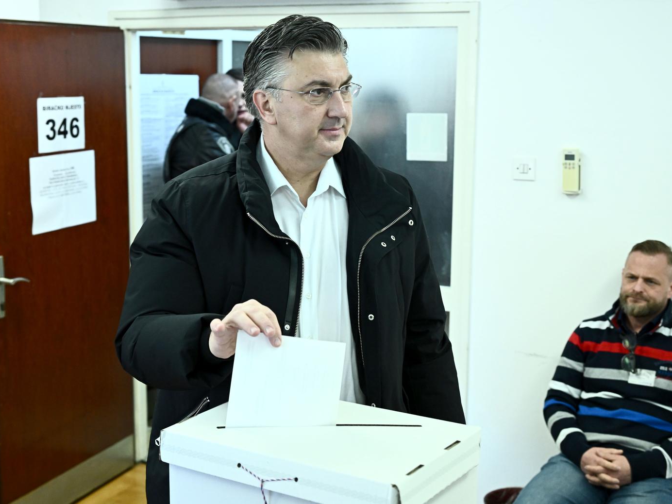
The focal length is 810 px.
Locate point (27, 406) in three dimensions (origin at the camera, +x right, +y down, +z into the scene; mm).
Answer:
(-1165, 585, 3054)

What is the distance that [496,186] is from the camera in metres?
2.89

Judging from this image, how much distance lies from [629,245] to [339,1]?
4.48 ft

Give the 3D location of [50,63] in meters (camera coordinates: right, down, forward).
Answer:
(-1.06, -0.70, 3.01)

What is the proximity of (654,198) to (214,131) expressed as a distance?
83.8 inches

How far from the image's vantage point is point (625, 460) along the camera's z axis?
2422 mm

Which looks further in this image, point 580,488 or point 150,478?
point 580,488

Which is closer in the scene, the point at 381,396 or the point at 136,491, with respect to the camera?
the point at 381,396

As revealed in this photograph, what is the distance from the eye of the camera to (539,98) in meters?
2.77

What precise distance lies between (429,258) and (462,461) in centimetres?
64

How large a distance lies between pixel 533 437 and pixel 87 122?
2115 millimetres

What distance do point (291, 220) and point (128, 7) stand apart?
87.3 inches

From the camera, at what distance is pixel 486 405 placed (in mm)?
3047

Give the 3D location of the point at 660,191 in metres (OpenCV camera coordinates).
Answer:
(1.06, -0.20, 2.63)

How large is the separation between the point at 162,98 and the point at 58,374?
5.67 ft

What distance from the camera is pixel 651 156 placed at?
8.63ft

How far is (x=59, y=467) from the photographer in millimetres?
3267

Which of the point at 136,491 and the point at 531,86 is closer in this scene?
the point at 531,86

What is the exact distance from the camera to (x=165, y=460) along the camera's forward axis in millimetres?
1108

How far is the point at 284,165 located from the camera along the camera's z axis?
59.8 inches

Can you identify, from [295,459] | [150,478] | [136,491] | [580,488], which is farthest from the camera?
[136,491]

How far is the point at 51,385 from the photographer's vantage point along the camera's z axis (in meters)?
3.18

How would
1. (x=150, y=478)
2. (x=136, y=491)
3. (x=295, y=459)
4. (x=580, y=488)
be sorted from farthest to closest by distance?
(x=136, y=491), (x=580, y=488), (x=150, y=478), (x=295, y=459)
